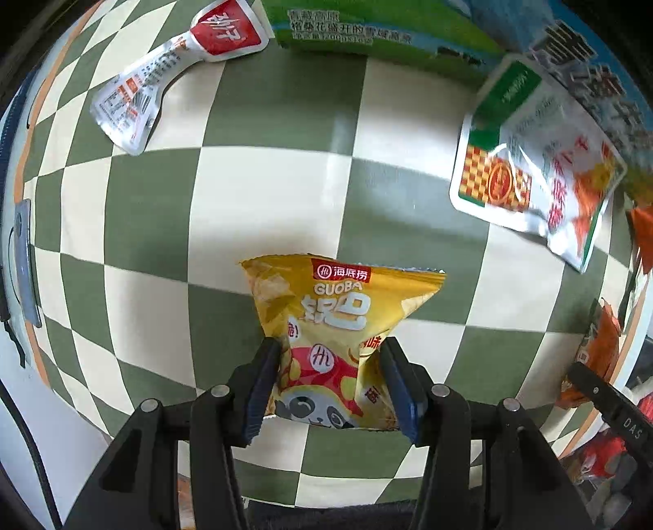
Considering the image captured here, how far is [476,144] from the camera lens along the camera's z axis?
10.8 cm

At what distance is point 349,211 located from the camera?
0.120 meters

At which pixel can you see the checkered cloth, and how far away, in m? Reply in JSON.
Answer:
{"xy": [265, 195], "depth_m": 0.119}

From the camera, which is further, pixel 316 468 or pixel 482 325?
pixel 316 468

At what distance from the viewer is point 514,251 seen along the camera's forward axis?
0.402 feet

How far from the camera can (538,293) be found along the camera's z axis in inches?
5.04

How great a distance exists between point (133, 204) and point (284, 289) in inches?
4.70

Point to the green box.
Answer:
[367,29]

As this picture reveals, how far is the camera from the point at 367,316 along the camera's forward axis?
0.312 ft

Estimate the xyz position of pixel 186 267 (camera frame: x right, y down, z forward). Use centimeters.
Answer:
(-8.1, -0.6, 12.7)

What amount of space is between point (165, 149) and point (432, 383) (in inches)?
7.06

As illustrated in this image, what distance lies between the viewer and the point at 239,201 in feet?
0.392

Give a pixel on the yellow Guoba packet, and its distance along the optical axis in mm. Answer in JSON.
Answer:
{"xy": [340, 326], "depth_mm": 95}

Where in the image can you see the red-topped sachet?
[163, 77]

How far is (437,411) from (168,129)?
19.0 cm

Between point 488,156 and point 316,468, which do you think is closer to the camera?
point 488,156

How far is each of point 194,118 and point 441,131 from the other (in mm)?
139

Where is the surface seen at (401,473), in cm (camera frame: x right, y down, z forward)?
(6.4, 17.3, 16.4)

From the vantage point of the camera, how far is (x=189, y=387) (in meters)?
0.145

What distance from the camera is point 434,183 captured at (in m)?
0.116

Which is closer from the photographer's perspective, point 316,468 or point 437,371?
point 437,371

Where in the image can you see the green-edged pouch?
(535, 171)
